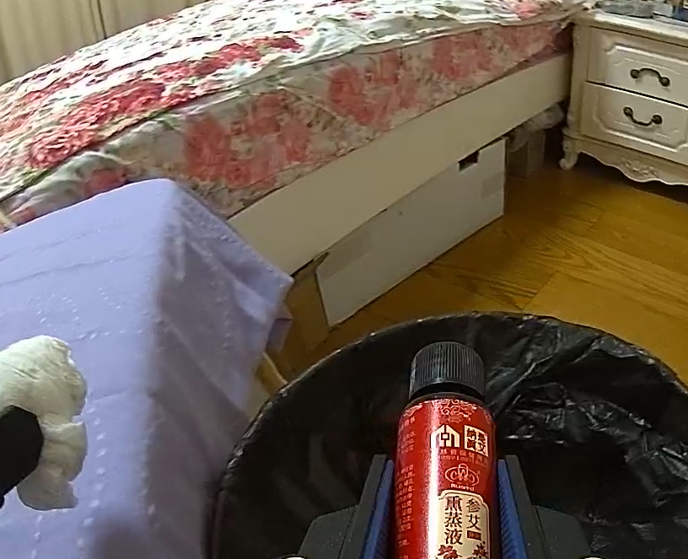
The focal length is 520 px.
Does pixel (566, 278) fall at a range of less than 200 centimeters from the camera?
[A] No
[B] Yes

B

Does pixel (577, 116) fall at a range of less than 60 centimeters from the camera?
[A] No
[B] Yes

A

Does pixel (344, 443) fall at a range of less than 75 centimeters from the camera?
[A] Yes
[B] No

A

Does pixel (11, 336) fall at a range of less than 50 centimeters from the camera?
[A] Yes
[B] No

A

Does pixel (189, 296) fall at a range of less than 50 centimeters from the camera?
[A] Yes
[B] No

A

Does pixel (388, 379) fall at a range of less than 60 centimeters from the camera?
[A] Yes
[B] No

A

